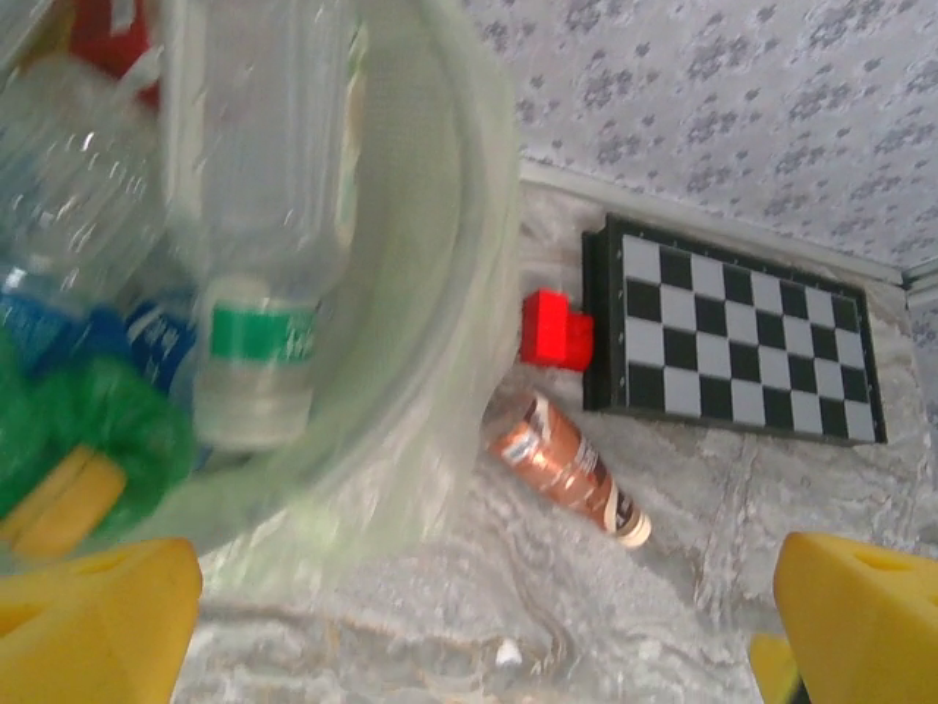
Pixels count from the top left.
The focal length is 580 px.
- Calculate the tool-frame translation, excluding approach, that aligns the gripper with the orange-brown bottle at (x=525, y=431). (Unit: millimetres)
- Shift 31 millimetres to the right and 160 millimetres down.
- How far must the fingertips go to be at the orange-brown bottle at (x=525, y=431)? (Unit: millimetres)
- The orange-brown bottle at (x=525, y=431) is 328 millimetres away.
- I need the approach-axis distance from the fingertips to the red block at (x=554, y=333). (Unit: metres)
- About 0.380 metres along the axis.
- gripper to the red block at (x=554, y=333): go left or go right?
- right
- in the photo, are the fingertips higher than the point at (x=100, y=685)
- Yes.
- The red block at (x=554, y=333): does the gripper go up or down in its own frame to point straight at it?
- To aim directly at the red block at (x=554, y=333), the end effector must shift, in its own frame, down.
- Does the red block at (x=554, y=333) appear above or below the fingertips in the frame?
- In the frame, the red block at (x=554, y=333) is above the fingertips.
